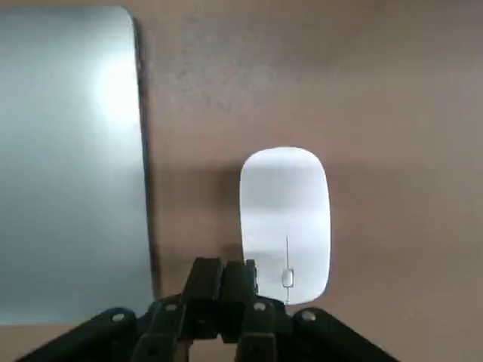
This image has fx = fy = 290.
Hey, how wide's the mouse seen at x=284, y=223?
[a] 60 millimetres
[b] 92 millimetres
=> [a] 60 millimetres
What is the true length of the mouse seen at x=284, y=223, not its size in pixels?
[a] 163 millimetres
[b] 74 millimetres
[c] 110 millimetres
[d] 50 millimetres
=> [c] 110 millimetres
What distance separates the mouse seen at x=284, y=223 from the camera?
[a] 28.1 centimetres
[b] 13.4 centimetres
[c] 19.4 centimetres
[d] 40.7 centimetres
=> [c] 19.4 centimetres
